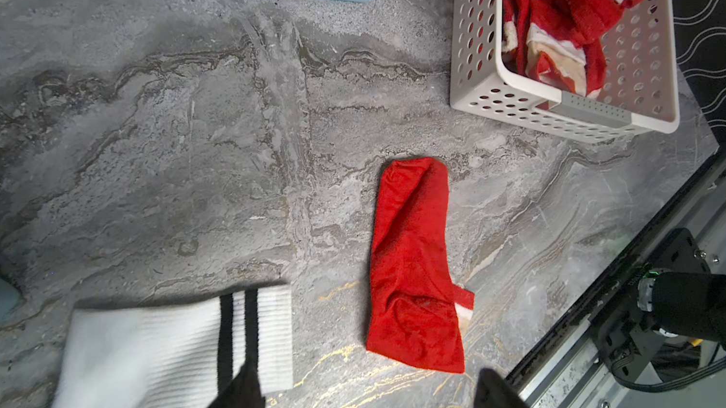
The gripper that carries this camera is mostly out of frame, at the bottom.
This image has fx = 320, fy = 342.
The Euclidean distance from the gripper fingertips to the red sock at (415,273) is 185 millimetres.
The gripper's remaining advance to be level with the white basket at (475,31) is 261 millimetres.
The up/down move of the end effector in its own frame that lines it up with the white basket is 88 millimetres up.
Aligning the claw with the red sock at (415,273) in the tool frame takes 38 millimetres right and 84 millimetres down.
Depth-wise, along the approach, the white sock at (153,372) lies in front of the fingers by 84 millimetres.
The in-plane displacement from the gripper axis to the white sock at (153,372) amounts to 145 millimetres left and 102 millimetres down.
